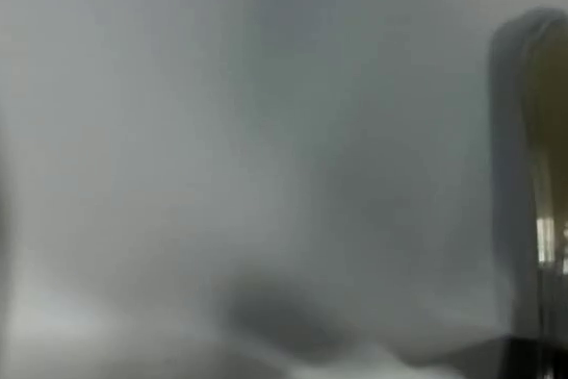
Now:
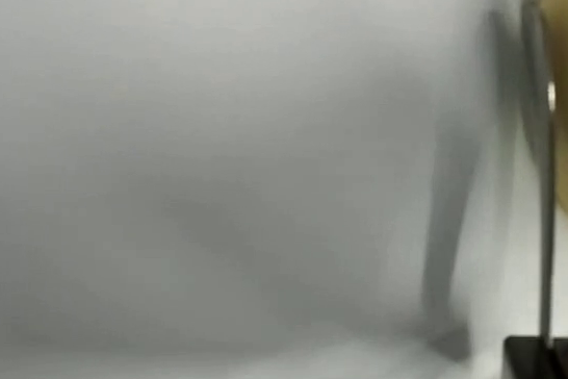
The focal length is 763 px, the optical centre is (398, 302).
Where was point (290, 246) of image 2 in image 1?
[456, 238]
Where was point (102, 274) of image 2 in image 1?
[275, 248]
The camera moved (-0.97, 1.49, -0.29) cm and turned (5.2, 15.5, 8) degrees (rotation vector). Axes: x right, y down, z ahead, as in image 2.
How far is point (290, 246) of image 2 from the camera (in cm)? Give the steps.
Same point in image 1: (456, 238)
Lens distortion: small
With the camera's turn undone = (456, 238) rotated by (-5.2, -15.5, -8) degrees = (243, 314)
Parallax in y = 314 - 246 = 68 px
Pixels from centre = 314 - 302 = 12 px
Depth = (focal length * move down - pixels from centre * move ahead) / parallax = (763 * 1.49 - 12 * (-0.29)) / 68 = (1136.87 - (-3.48)) / 68 = 1140.35 / 68 = 16.8 cm
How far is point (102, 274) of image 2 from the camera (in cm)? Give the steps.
Same point in image 1: (275, 248)
Lens distortion: small
With the camera's turn undone = (275, 248) rotated by (-5.2, -15.5, -8) degrees = (47, 350)
Parallax in y = 350 - 274 = 76 px
Pixels from centre = 350 - 302 = 48 px
Depth = (focal length * move down - pixels from centre * move ahead) / parallax = (763 * 1.49 - 48 * (-0.29)) / 76 = (1136.87 - (-13.92)) / 76 = 1150.79 / 76 = 15.1 cm
